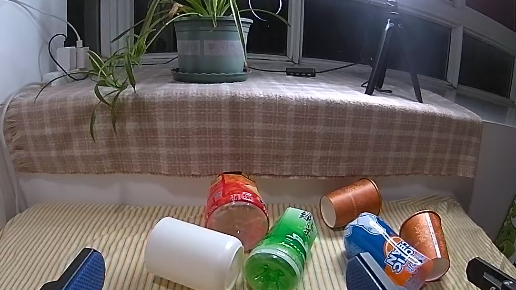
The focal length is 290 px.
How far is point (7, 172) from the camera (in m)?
0.45
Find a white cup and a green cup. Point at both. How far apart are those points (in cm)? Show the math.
White cup: at (194, 262), depth: about 29.8 cm
Green cup: at (281, 253), depth: about 29.7 cm
Offset in the image plane: about 9.2 cm
Depth offset = 29.8 - 29.7 = 0.1 cm
Distance = sqrt(offset in the image plane^2 + depth offset^2) = sqrt(9.2^2 + 0.1^2) = 9.2 cm
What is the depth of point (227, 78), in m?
0.49
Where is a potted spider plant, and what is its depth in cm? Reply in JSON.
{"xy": [211, 44], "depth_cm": 47.5}
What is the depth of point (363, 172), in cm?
47.1
